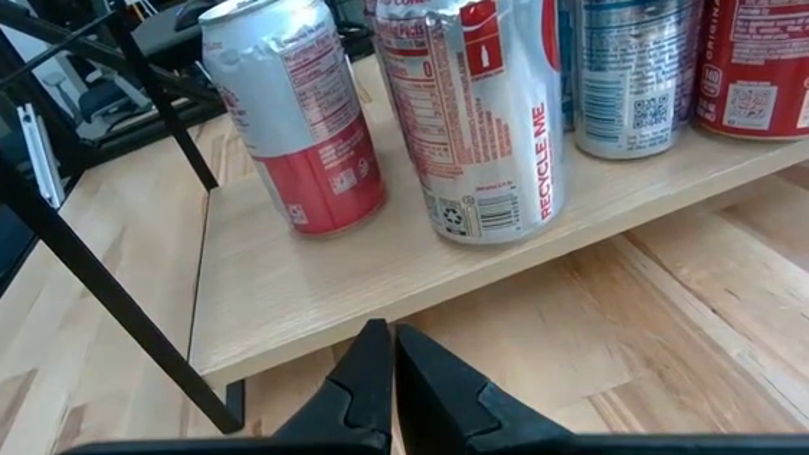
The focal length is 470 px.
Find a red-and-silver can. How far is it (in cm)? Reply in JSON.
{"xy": [277, 65], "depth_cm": 20.3}
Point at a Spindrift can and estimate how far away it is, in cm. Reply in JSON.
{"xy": [471, 59], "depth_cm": 15.8}
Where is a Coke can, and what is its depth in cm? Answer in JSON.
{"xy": [753, 102], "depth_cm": 20.0}
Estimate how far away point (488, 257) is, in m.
0.22
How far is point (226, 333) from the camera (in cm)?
23.5
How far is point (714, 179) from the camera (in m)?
0.21
